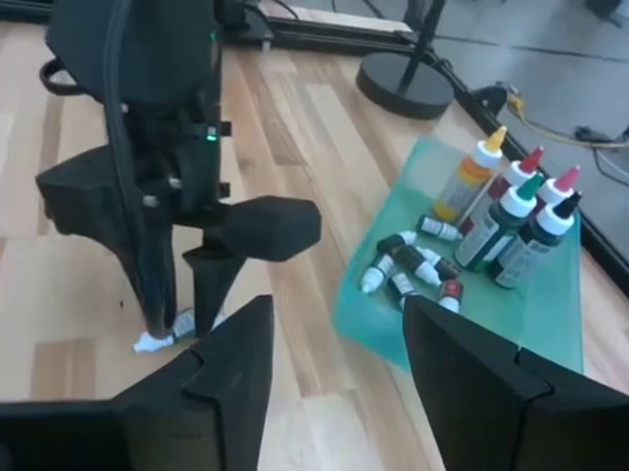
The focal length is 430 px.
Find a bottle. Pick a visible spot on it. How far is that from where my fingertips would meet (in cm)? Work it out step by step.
Where the fingertips would meet: at (339, 310), depth: about 10.9 cm
Bottle: at (543, 230), depth: about 38.1 cm
Forward = object depth - fingertip depth = 38.1 - 10.9 = 27.2 cm
Right of the fingertips: about 21.1 cm
Down from the fingertips: about -2.5 cm
Distance = sqrt(forward^2 + right^2 + down^2) = sqrt(27.2^2 + 21.1^2 + (-2.5)^2) = 34.5 cm
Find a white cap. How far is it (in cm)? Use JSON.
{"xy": [516, 207], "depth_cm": 37.9}
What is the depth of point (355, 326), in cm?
34.1
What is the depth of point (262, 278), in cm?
37.7
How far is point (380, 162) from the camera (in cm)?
53.7
